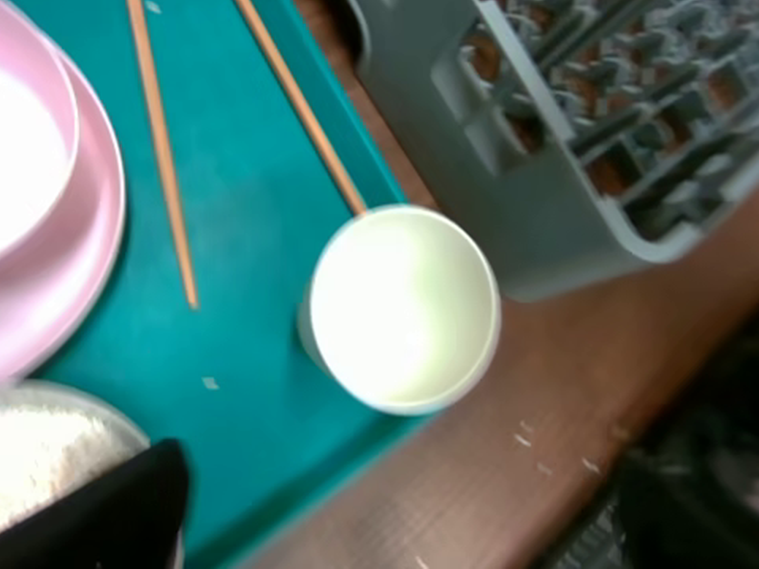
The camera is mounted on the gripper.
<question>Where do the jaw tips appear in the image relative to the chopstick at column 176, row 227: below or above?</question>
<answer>Below.</answer>
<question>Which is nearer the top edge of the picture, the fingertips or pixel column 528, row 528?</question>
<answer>The fingertips.</answer>
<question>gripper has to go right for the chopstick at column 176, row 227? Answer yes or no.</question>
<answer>No.</answer>
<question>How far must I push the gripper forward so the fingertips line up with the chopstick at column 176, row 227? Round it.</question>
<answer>16 centimetres forward.</answer>
